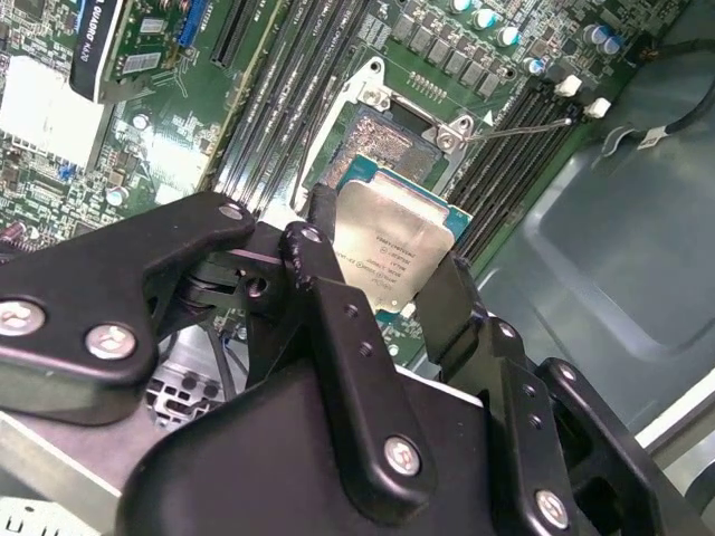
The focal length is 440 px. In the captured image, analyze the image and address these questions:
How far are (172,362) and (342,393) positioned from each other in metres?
0.290

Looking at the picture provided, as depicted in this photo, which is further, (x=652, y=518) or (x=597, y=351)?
(x=597, y=351)

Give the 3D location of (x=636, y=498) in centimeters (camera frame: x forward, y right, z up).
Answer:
(8.5, 5.4, -4.5)

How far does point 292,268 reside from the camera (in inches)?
3.90

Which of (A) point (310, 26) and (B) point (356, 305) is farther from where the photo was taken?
(A) point (310, 26)

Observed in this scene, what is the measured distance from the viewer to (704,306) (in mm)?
145

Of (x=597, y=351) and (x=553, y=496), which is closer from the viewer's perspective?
(x=553, y=496)

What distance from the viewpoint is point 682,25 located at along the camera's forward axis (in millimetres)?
214

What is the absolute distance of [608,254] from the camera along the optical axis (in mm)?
199

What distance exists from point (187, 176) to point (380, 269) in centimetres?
14.8

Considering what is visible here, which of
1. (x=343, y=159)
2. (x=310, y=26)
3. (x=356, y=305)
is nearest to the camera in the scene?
(x=356, y=305)

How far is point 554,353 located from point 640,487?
11.7 centimetres

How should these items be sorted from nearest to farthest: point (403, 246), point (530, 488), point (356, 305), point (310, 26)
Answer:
point (530, 488)
point (356, 305)
point (403, 246)
point (310, 26)

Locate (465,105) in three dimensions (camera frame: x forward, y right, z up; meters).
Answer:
(0.234, 0.058, 0.085)

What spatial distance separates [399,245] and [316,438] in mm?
91

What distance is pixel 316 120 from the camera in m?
0.233

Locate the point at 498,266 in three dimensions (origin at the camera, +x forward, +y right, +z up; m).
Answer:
(0.270, 0.087, 0.000)

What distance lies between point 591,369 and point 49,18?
290mm

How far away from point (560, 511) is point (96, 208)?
267 millimetres

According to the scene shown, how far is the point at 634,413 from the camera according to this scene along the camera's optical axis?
144mm

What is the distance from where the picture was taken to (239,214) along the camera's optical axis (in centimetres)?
10.5

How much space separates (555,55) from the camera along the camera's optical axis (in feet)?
0.735

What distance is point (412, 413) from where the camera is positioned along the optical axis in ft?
0.228
